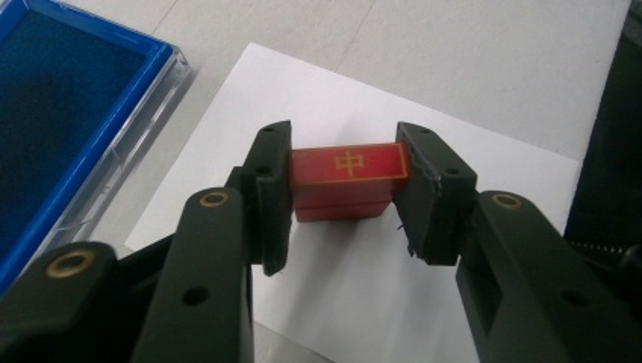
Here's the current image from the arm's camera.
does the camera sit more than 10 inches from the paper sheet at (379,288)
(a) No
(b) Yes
(a)
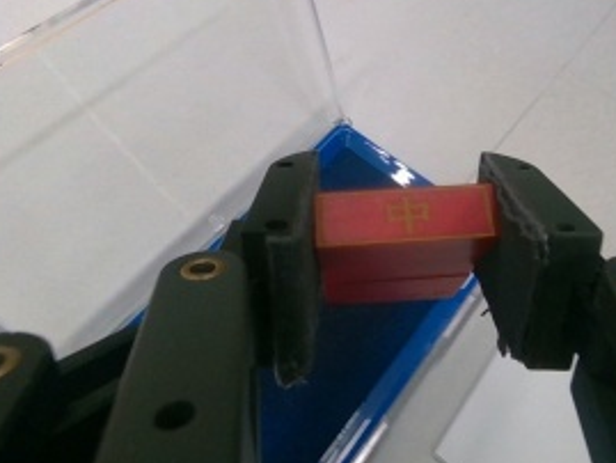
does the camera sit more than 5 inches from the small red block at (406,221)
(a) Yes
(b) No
(b)
